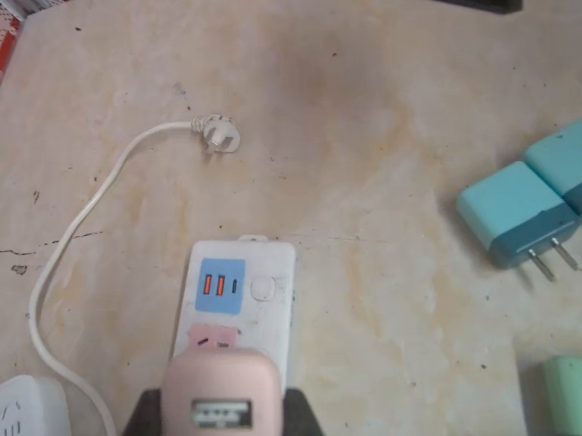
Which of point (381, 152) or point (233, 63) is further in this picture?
point (233, 63)

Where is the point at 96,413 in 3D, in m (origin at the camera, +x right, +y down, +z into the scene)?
(-0.149, 0.139, 0.288)

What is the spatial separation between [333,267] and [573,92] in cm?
18.7

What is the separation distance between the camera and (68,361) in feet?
1.013

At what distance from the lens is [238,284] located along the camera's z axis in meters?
0.263

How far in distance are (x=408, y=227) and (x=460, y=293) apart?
4.7 centimetres

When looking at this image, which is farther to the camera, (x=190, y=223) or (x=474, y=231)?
(x=190, y=223)

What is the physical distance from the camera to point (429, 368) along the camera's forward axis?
251 millimetres

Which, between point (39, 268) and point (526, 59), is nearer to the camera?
point (526, 59)

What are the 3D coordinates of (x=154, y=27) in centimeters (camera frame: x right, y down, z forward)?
(-16.1, -21.1, 43.0)

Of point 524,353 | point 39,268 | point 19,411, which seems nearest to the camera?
point 524,353

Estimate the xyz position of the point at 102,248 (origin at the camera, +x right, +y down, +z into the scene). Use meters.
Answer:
(-0.173, 0.027, 0.339)

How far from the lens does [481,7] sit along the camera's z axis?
0.138 m

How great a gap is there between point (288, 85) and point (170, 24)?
0.182 m

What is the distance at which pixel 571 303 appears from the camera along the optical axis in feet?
0.813

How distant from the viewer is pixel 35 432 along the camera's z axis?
0.261 meters

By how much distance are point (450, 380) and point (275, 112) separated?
22.1 centimetres

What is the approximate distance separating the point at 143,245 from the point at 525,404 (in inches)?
10.76

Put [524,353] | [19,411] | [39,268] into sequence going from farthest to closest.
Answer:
[39,268] → [19,411] → [524,353]

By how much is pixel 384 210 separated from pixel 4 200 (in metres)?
0.403

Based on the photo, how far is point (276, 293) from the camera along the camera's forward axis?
255mm

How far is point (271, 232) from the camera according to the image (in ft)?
0.996

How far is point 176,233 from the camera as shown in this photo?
32.4 cm
